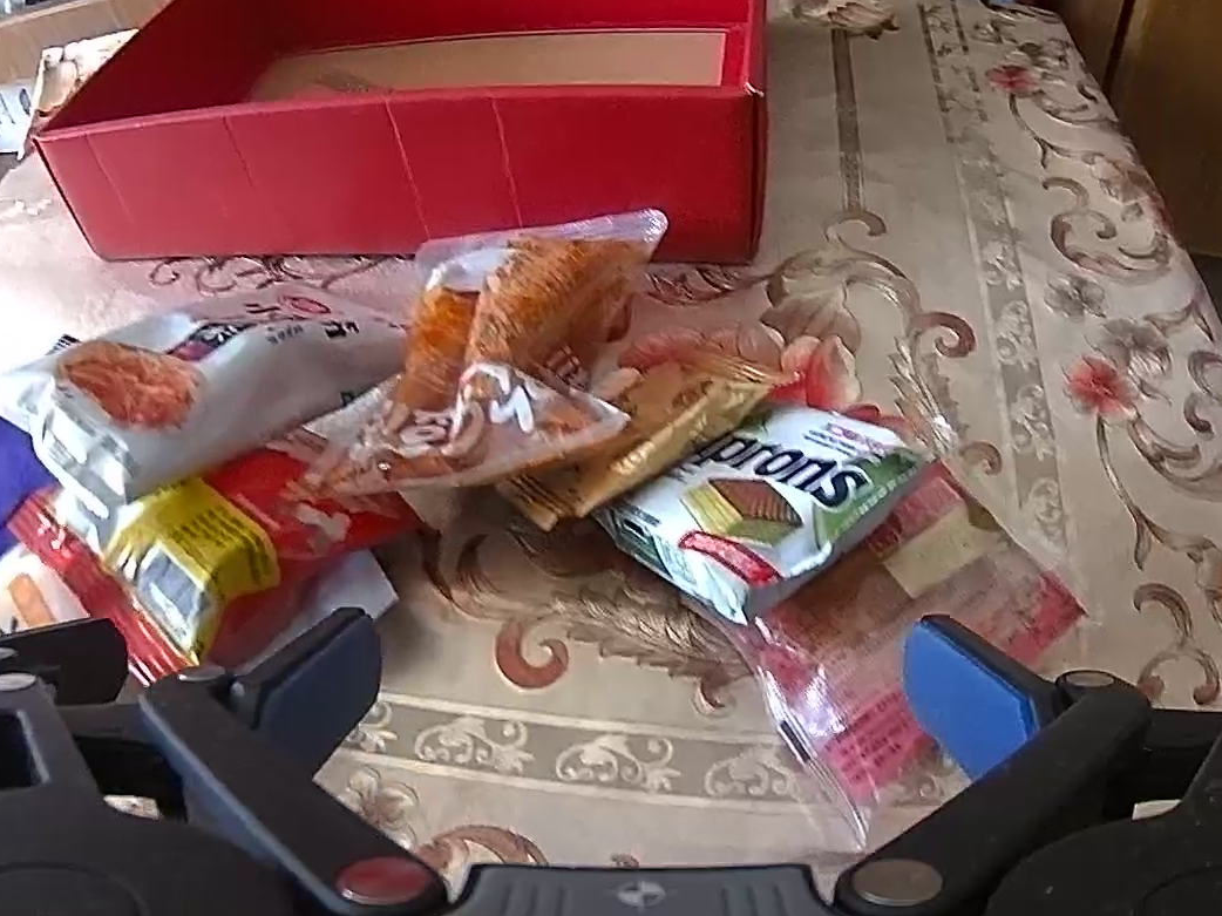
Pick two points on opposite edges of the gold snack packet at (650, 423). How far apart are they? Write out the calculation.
True span: about 7.2 cm
Endpoints: (515, 504), (751, 363)
Span in the image = sqrt((751 - 515)^2 + (504 - 363)^2) = 275 px
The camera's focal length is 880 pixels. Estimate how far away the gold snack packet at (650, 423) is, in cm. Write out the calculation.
Depth = focal length * true span / span in the image = 880 * 7.2 / 275 = 23.0 cm
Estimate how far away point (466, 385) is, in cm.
20.8
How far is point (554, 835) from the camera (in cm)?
18.6
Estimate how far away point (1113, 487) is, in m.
0.227
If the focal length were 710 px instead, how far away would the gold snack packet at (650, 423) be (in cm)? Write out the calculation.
Depth = focal length * true span / span in the image = 710 * 7.2 / 275 = 18.6 cm
